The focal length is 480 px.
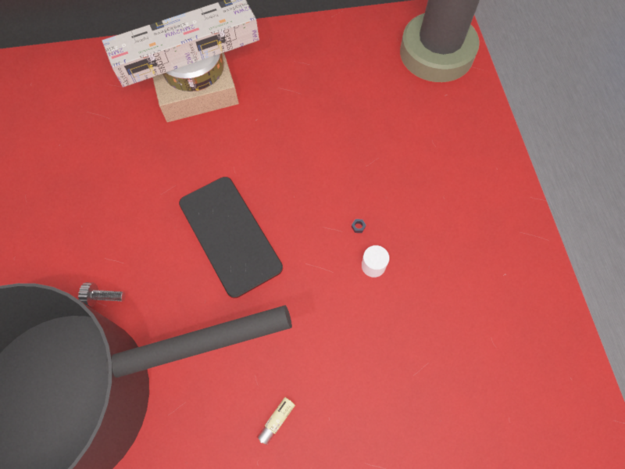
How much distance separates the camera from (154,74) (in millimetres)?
610

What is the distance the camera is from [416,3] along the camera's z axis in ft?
2.50

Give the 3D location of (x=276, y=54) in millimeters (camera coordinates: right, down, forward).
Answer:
(-55, -273, 721)

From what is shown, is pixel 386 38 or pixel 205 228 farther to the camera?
pixel 386 38

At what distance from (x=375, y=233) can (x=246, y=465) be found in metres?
0.30

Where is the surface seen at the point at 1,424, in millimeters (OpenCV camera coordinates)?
(-337, 206, 515)

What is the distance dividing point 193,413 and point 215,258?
0.585 ft

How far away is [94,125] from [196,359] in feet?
1.20

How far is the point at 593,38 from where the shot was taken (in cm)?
181.1

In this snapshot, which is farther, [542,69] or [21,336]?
[542,69]

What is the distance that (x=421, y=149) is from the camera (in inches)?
25.74

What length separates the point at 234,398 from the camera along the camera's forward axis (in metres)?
0.53

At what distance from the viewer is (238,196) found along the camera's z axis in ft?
2.03

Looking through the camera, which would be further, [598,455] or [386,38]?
[386,38]

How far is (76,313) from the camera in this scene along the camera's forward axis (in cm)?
54.9

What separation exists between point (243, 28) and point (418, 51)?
24.9 centimetres

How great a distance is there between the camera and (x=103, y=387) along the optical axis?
53.0cm
